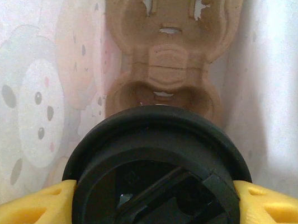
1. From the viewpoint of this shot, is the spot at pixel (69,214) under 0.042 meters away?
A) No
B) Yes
A
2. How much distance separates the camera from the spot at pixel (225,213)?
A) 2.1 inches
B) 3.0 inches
B
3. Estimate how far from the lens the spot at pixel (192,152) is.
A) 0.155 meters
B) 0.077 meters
B
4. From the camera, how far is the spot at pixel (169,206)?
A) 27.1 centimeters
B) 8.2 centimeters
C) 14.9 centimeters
B
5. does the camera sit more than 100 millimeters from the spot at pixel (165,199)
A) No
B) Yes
A
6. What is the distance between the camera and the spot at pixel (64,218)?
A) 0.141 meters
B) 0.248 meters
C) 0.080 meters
C
